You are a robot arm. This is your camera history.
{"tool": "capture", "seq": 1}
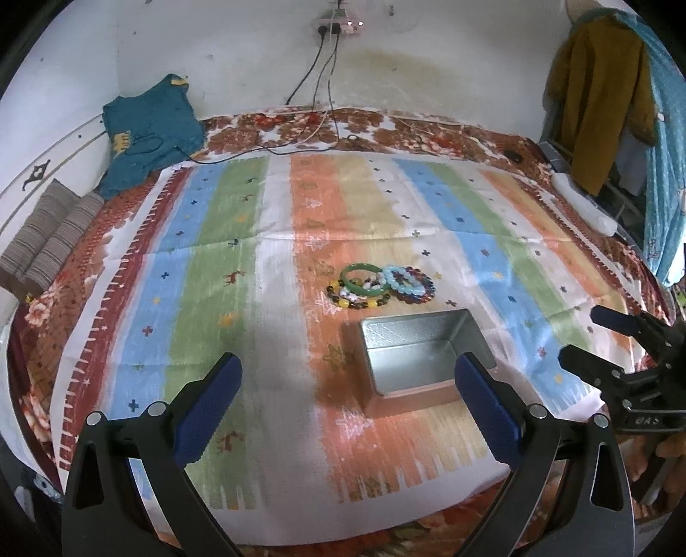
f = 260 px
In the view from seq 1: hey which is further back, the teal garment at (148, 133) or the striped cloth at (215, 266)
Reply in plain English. I think the teal garment.
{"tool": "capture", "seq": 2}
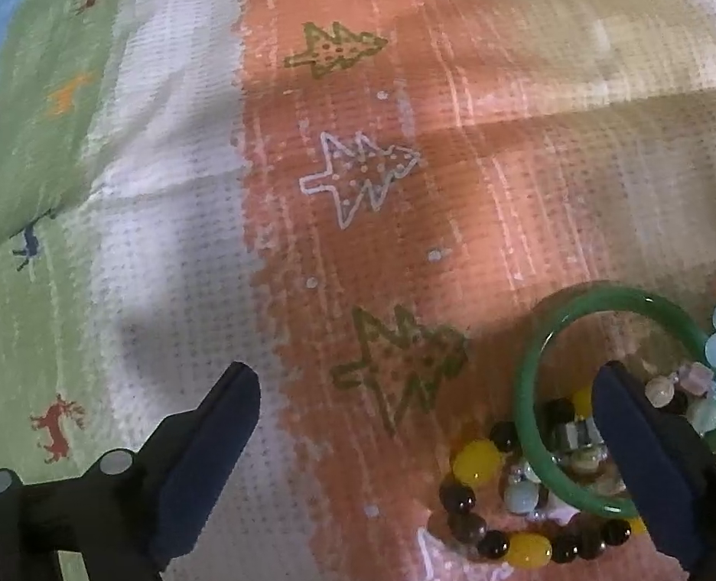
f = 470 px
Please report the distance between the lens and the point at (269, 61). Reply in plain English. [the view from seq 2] Maybe 18 centimeters.
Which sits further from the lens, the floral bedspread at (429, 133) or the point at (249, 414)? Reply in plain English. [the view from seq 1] Farther: the floral bedspread at (429, 133)
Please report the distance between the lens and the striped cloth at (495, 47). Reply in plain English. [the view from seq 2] It's 16 centimeters away.
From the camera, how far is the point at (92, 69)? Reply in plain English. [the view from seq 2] Depth: 19 centimeters.
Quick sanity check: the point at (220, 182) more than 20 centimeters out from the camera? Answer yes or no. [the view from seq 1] Yes
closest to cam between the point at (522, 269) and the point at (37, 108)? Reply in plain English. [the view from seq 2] It looks like the point at (522, 269) is nearer.
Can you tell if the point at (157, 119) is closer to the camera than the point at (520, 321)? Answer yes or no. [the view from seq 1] No
